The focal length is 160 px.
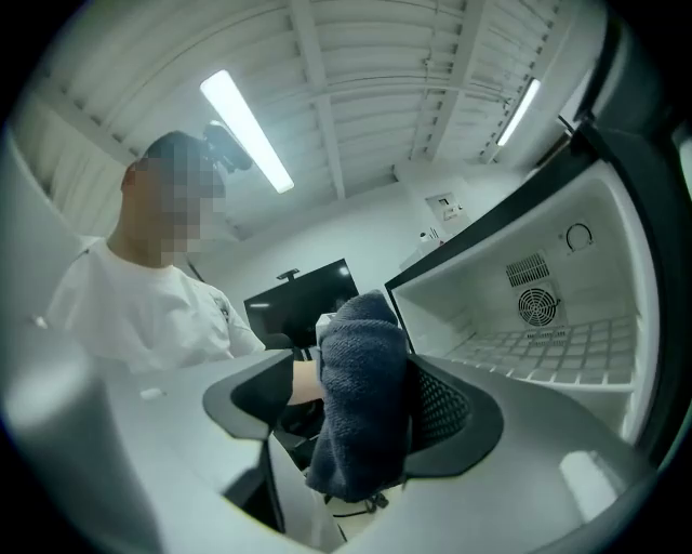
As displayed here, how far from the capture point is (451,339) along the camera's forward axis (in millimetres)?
346

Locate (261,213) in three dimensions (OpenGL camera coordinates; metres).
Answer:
(-1.349, 0.897, -2.195)

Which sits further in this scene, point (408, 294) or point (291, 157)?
point (291, 157)

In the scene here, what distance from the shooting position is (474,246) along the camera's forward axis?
0.479 ft

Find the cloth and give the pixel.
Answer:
[362, 400]

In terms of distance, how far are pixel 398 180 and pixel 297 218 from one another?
5.352 ft

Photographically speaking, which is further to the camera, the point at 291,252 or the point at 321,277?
the point at 291,252

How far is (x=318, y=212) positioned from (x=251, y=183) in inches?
38.50

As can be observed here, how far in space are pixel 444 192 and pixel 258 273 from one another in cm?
288.2

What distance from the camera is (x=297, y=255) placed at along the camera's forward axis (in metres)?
2.12

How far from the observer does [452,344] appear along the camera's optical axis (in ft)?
1.12

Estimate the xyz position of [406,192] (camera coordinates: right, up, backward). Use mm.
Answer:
(810, 1194, -2187)

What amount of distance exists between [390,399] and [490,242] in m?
0.16

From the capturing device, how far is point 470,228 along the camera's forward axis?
5.65 inches

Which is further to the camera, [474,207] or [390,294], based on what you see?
[474,207]

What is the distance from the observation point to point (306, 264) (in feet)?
6.83

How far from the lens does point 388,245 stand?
6.678ft

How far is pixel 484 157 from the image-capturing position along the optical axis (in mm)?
2314
